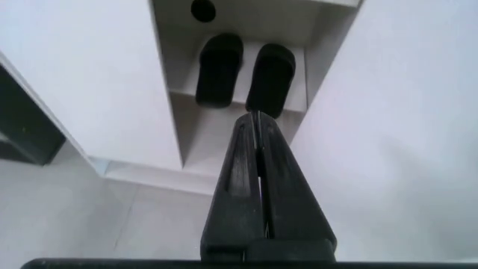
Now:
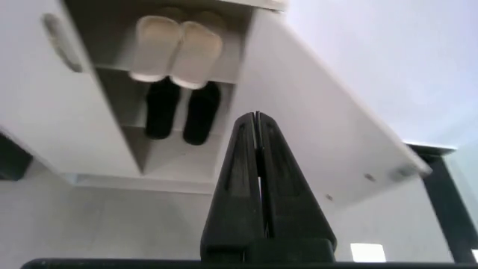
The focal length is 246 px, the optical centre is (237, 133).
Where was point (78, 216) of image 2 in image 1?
[104, 213]
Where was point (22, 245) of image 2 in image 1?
[37, 241]
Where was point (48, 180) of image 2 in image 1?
[76, 168]
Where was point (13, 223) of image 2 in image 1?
[32, 213]
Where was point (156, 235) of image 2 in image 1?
[193, 246]
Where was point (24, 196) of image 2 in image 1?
[49, 184]
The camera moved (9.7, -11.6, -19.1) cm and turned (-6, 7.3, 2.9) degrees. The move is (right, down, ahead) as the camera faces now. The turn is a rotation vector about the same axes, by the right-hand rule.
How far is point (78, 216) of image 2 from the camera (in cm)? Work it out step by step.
Same point in image 1: (104, 213)
Lens distortion: small
Corrected for the turn = (104, 213) rotated by (6, -7.3, -2.9) degrees = (69, 198)
Disparity in y = 198 - 216 = -18 px
Pixels from centre = 198 - 133 = 65 px
Depth = (focal length * move down - pixels from centre * move ahead) / disparity = (246 * (-11.6) - 65 * (-19.1)) / (-18) = (-2853.6 - (-1241.5)) / (-18) = -1612.1 / (-18) = 89.6 cm
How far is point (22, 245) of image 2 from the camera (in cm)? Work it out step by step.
Same point in image 1: (37, 241)
Lens distortion: small
Corrected for the turn = (37, 241) rotated by (6, -7.3, -2.9) degrees = (-5, 234)
Disparity in x = -5 - 22 = -27 px
Pixels from centre = -5 - 237 = -242 px
Depth = (focal length * move right - pixels from centre * move ahead) / disparity = (246 * 9.7 - (-242) * (-19.1)) / (-27) = (2386.2 - 4622.2) / (-27) = -2236 / (-27) = 82.8 cm
